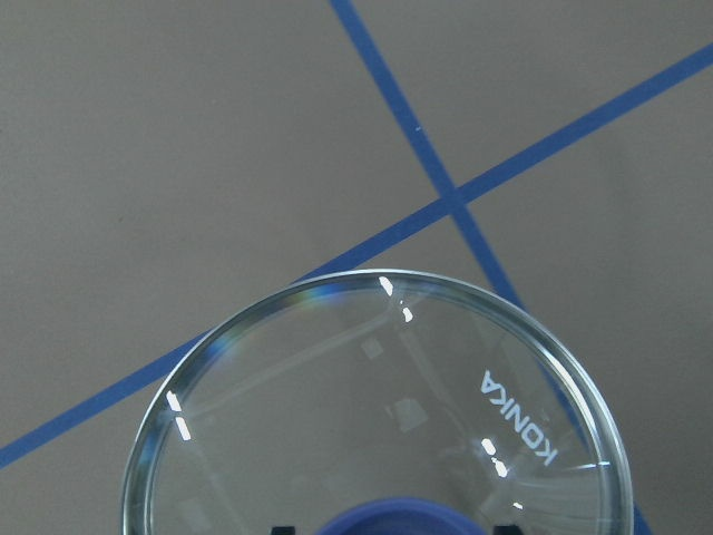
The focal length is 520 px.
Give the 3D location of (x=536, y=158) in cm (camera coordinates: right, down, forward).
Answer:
(9.8, -6.1, 28.3)

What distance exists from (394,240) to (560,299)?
0.098 metres

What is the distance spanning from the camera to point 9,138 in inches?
11.24

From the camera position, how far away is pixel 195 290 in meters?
0.291

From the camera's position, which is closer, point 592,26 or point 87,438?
point 592,26

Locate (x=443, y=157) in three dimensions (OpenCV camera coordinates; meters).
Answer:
(0.048, -0.061, 0.283)

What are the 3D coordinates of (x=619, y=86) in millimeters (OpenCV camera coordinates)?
(143, -99, 279)

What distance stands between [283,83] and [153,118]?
2.93 inches

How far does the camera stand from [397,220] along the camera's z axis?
286mm

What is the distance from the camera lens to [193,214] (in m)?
0.287

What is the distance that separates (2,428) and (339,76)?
27.9 centimetres

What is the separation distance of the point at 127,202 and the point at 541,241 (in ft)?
0.757

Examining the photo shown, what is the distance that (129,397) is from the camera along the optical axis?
296 millimetres

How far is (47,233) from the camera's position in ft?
0.950

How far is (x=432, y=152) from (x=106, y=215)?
184 mm

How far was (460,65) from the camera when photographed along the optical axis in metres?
0.279

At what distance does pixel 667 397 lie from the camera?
29.0 centimetres

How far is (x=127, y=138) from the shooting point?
0.934 feet

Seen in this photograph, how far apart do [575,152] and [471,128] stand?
0.190ft
